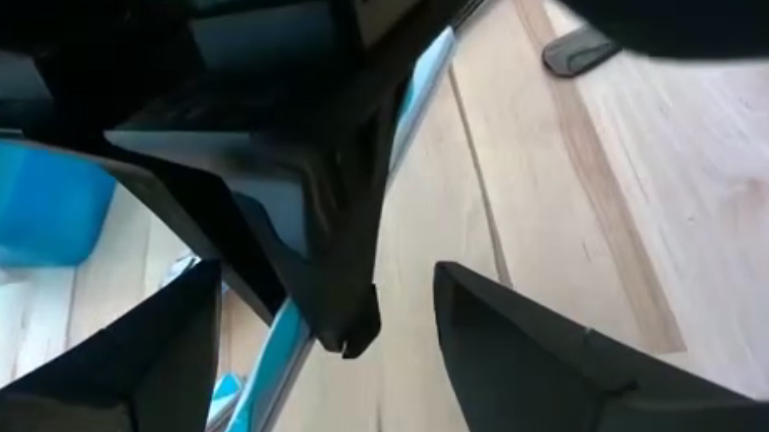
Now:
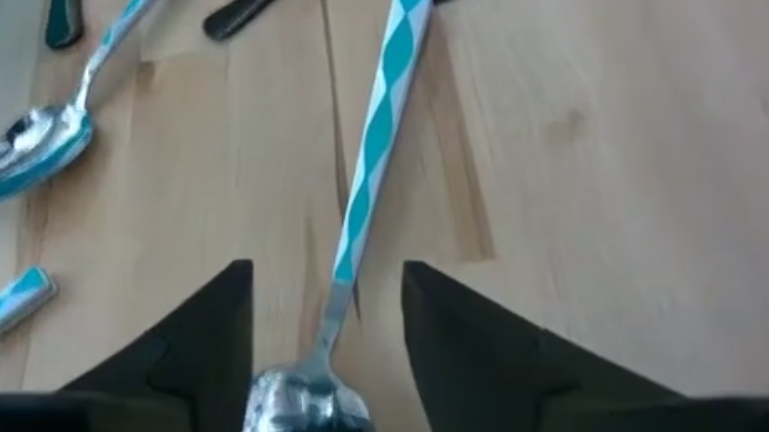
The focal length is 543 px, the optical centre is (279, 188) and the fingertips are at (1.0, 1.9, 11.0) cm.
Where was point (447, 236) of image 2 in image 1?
[627, 327]
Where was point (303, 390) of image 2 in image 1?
out of view
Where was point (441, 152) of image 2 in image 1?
[608, 246]
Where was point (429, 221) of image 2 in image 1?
[604, 312]
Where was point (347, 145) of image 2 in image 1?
[504, 238]
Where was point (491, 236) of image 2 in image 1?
[677, 328]
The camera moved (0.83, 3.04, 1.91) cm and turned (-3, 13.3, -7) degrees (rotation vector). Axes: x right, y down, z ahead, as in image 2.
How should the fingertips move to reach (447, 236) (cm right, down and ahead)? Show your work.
Match in image 1: (627, 327)
Lens distortion: small
Without the rotation = (627, 327) rotated by (3, -13.3, 7) degrees = (452, 314)
Shift in y = 314 - 236 = 78 px
Pixels from centre = 314 - 188 = 126 px
Depth = (focal length * move down - pixels from centre * move ahead) / shift = (543 * 3.04 - 126 * 1.91) / 78 = (1650.72 - 240.66) / 78 = 1410.06 / 78 = 18.1 cm
Right of the camera = (x - centre x) * depth / focal length = (447 - 279) * 18.1 / 543 = 5.6 cm
Down from the camera = (y - centre y) * depth / focal length = (236 - 188) * 18.1 / 543 = 1.6 cm
From the fingertips = (right, down, depth) - fingertips = (5.6, 1.6, 18.1) - (1.0, 1.9, 11.0) = (4.6, -0.3, 7.1) cm
Would closing now pinch that exact spot? no
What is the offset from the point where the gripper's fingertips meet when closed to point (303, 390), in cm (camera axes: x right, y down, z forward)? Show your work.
Match in image 1: out of view, so can't triangulate
Estimated depth ~ 15.0 cm
Right of the camera = (x - centre x) * depth / focal length = (303 - 279) * 15.0 / 543 = 0.7 cm
Down from the camera = (y - centre y) * depth / focal length = (390 - 188) * 15.0 / 543 = 5.6 cm
From the fingertips = (right, down, depth) - fingertips = (0.7, 5.6, 15.0) - (1.0, 1.9, 11.0) = (-0.3, 3.7, 4.0) cm
Would closing now pinch that exact spot? no
